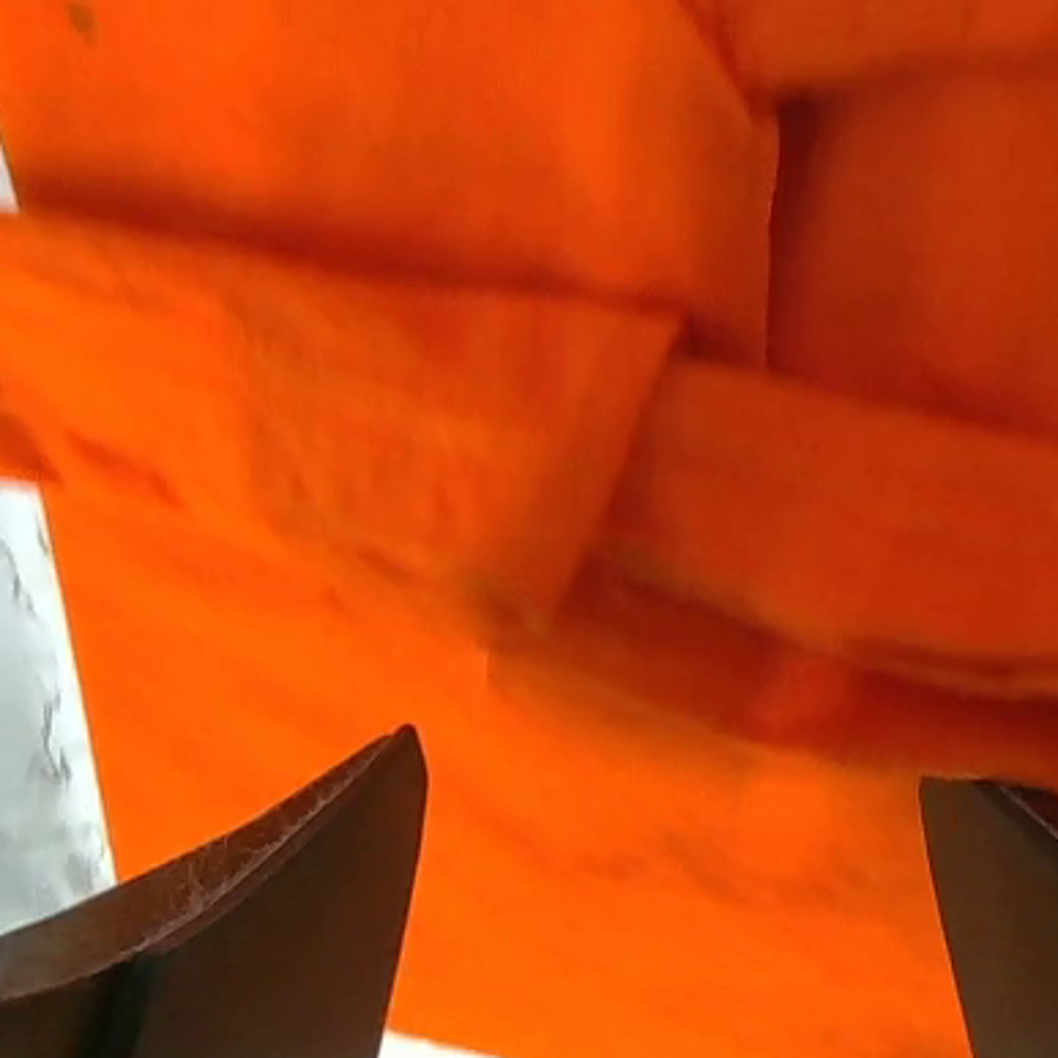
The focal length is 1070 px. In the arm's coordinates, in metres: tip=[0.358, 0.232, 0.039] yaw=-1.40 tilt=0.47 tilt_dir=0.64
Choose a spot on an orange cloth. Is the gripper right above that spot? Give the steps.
Orange cloth: at (739, 392)
Going straight down, the gripper lands at: (687, 723)
Error right in the picture ~ 0.008 m
Error up in the picture ~ 0.051 m
Picture right, in the arm's axes = (cos(yaw), sin(yaw)) = (cos(-1.40), sin(-1.40)) = (0.170, -0.985)
Picture up, in the arm's axes = (-sin(yaw), cos(yaw)) = (0.985, 0.170)
Move = error right * picture right + error up * picture up = 0.008 * (0.170, -0.985) + 0.051 * (0.985, 0.170) = (0.052, 0.001) m
Target = tip + move = (0.358, 0.232) + (0.052, 0.001) = (0.410, 0.233) m
Length of the move = sqrt(0.052**2 + 0.001**2) = 0.052 m
Lined up (within 0.02 m)? 0.052 >= 0.02, so no
